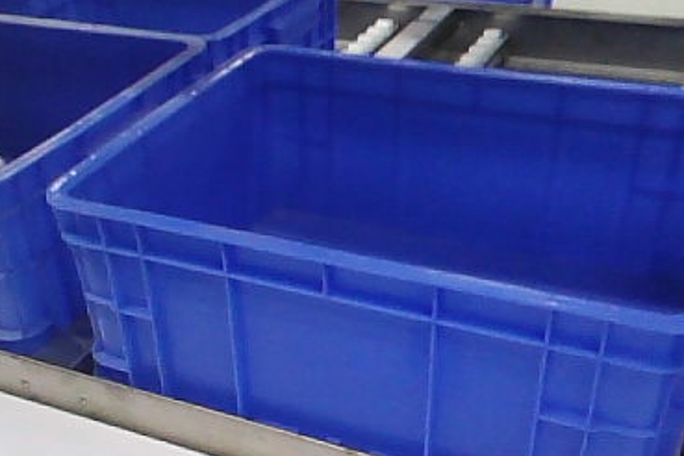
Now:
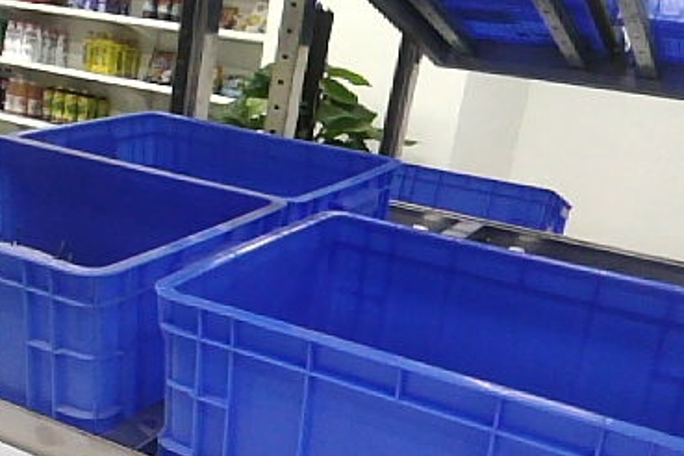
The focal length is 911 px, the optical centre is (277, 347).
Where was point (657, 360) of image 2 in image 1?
[634, 174]
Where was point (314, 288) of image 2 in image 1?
[250, 141]
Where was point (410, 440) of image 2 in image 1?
[347, 336]
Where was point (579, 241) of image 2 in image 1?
[562, 12]
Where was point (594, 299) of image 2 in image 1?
[558, 114]
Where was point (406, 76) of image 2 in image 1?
out of view
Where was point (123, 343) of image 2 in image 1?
[35, 253]
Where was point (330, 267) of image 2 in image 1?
[266, 114]
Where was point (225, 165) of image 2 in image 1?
out of view
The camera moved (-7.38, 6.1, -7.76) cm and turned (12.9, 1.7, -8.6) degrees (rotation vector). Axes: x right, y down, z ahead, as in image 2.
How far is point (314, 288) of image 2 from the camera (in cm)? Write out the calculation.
In image 1: (250, 141)
Lens distortion: small
Corrected for the turn = (250, 141) rotated by (-12.9, -1.7, 8.6) degrees = (239, 345)
Shift in x = 239 - 314 = -75 px
Pixels from centre = 239 - 277 = -38 px
Depth = (focal length · move right - pixels from centre · move ahead) / shift = (911 · (-7.38) - (-38) · (-7.76)) / (-75) = (-6723.18 - 294.88) / (-75) = -7018.06 / (-75) = 93.6 cm
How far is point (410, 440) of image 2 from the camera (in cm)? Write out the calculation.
In image 1: (347, 336)
Lens distortion: small
Corrected for the turn = (347, 336) rotated by (-12.9, -1.7, 8.6) degrees = (306, 552)
Shift in y = 552 - 440 = 112 px
Pixels from centre = 552 - 347 = 205 px
Depth = (focal length · move down - pixels from centre · move ahead) / shift = (911 · 6.1 - 205 · (-7.76)) / 112 = (5557.1 - (-1590.8)) / 112 = 7147.9 / 112 = 63.8 cm
